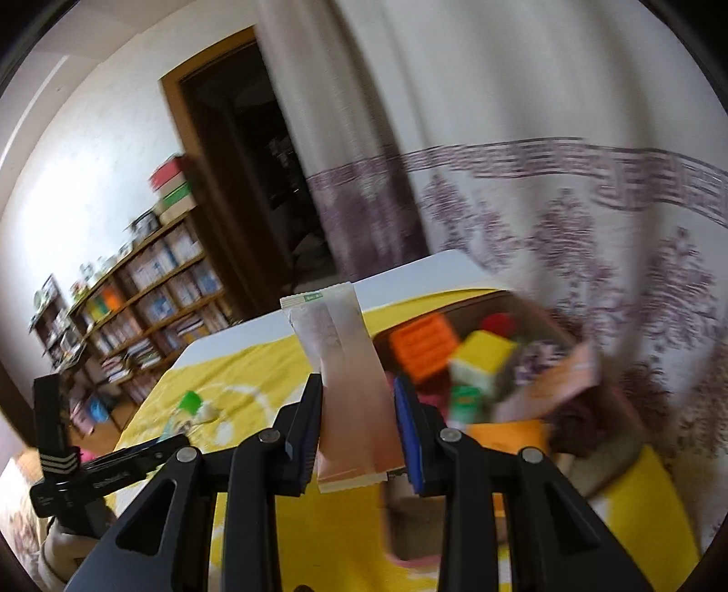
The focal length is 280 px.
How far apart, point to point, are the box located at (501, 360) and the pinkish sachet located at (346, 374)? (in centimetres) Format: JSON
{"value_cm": 15.5}
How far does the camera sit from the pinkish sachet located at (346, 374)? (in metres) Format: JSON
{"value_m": 0.125}
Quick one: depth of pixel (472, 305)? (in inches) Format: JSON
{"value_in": 12.0}
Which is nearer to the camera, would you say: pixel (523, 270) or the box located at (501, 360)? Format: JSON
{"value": "box located at (501, 360)"}
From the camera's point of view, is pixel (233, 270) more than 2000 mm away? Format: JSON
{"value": false}
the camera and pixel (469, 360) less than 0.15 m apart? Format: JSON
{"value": false}
